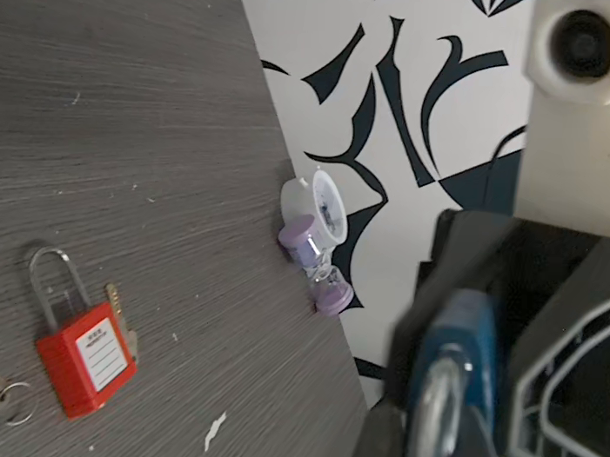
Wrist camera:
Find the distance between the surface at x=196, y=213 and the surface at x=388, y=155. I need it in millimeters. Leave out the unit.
314
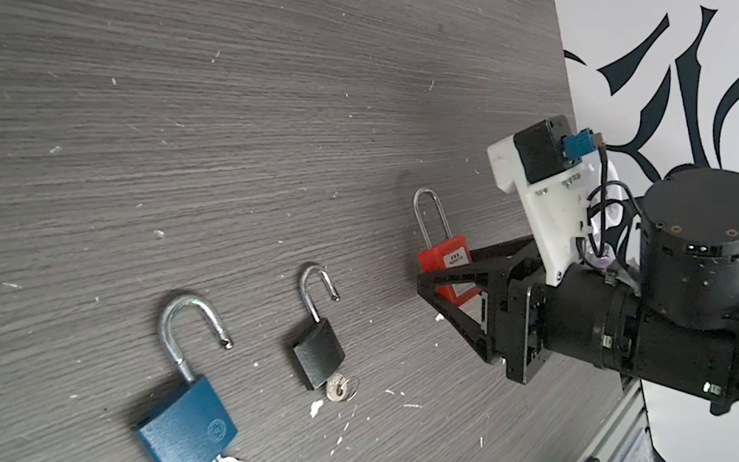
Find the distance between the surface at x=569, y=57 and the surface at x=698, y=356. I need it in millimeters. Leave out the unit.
597
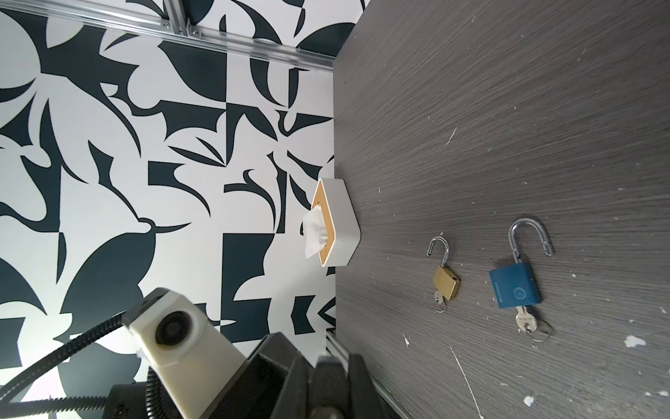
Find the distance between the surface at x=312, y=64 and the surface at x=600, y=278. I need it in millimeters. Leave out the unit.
798
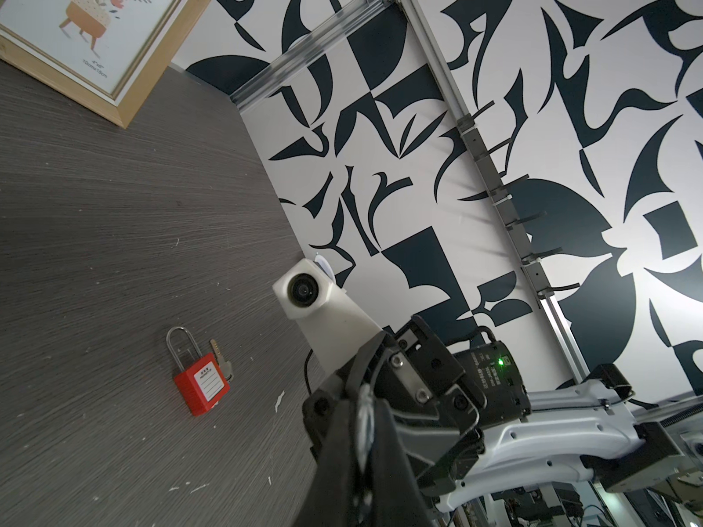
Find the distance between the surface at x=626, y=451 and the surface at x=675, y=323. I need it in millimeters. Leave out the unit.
497
